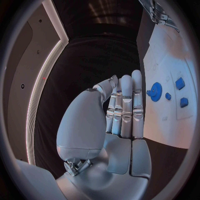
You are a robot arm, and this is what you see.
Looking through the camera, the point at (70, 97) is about 63.6cm away.
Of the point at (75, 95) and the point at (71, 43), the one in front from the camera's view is the point at (75, 95).
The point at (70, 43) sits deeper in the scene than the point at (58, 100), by 29.6cm.
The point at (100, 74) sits 65.9cm from the camera.
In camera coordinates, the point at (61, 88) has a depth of 68.0cm.
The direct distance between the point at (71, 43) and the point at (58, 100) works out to 106.7cm.
